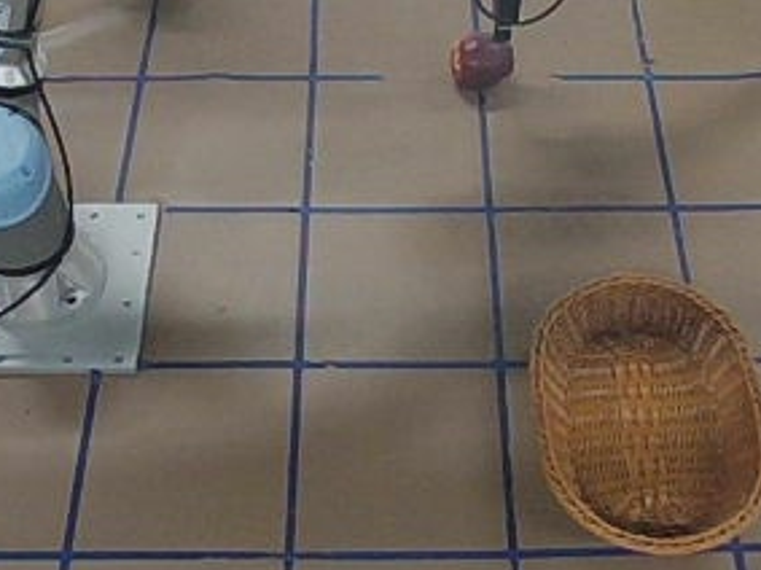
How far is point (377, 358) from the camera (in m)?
1.182
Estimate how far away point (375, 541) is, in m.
1.067
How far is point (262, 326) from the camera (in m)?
1.210
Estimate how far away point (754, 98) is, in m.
1.395
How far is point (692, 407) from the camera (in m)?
1.124
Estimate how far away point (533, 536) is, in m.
1.070
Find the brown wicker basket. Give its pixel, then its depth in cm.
(654, 412), 111.9 cm
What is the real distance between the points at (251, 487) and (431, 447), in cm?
20.7
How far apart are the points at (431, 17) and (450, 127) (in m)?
0.223
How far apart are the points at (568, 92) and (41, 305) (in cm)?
77.1
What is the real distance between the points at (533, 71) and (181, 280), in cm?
59.2
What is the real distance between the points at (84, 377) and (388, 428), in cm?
36.8
